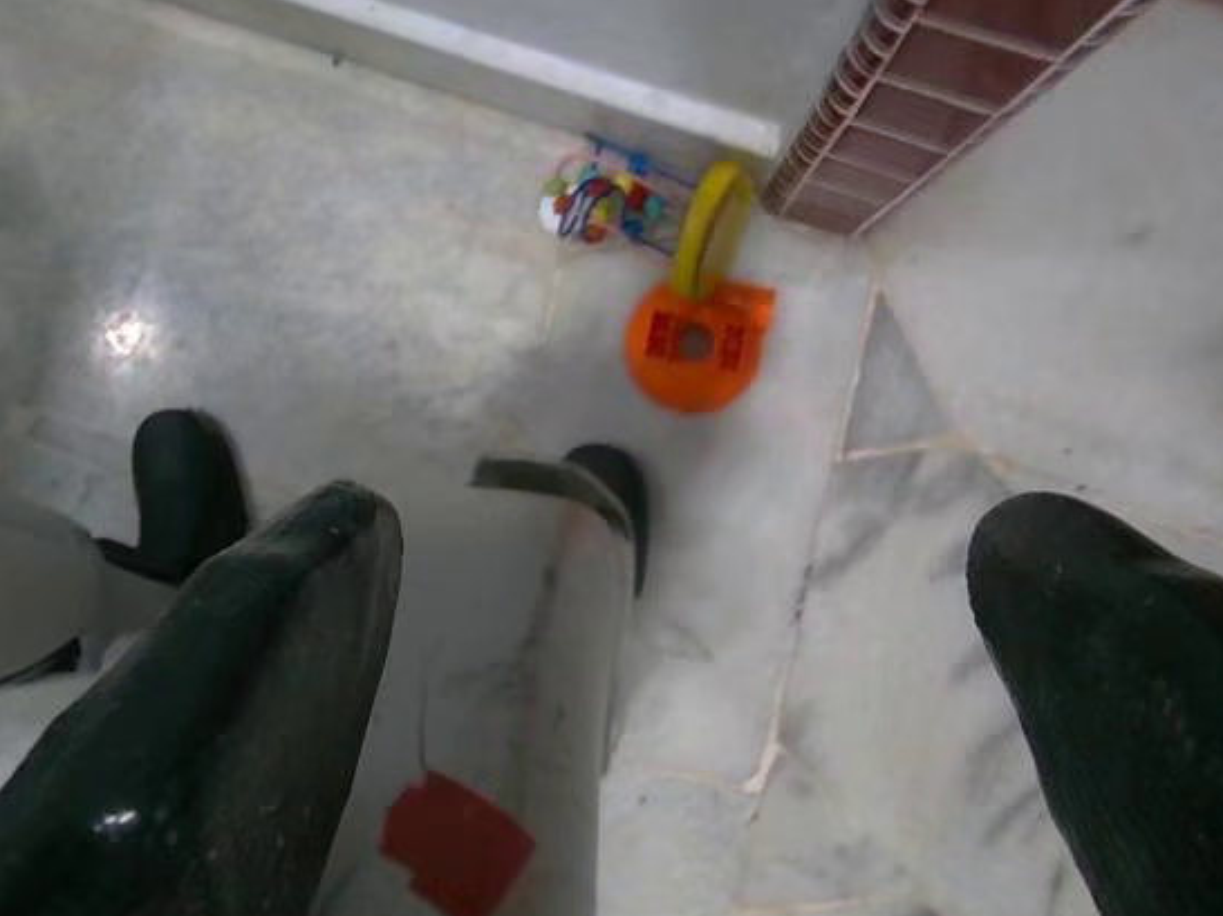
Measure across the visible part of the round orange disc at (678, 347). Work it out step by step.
True size ≈ 9.0 cm
Opposite edges: (626, 347), (762, 347)
Size in the image = 762 − 626 = 136 px
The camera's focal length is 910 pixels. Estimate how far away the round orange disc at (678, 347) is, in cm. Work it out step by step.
Distance = focal length × true size / size in the image = 910 × 9.0 / 136 = 60.2 cm
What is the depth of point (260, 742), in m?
0.065
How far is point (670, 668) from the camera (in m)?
0.634
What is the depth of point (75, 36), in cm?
61.6
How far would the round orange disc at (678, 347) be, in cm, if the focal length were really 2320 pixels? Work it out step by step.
Distance = focal length × true size / size in the image = 2320 × 9.0 / 136 = 153.5 cm
